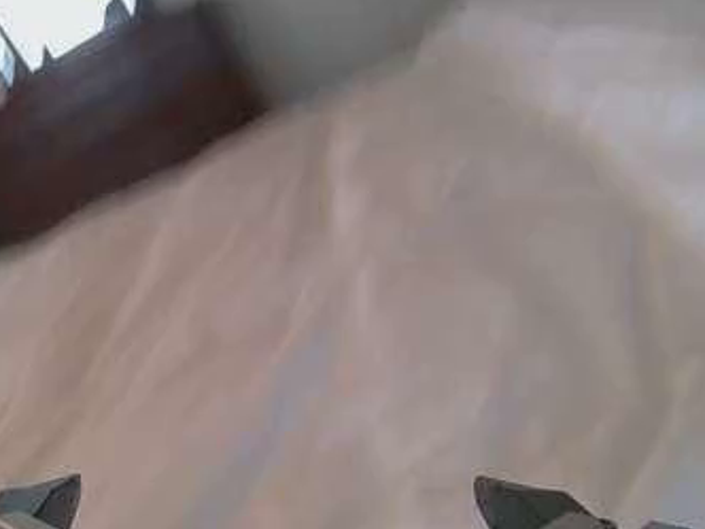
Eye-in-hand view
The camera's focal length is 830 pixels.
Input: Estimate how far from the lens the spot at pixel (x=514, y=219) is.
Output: 691 millimetres
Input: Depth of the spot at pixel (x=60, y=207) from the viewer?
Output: 2998 millimetres
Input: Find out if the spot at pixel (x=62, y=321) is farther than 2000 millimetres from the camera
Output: no
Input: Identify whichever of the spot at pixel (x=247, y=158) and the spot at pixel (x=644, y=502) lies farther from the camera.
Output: the spot at pixel (x=247, y=158)
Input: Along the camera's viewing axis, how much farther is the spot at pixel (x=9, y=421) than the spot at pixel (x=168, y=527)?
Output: 266 millimetres
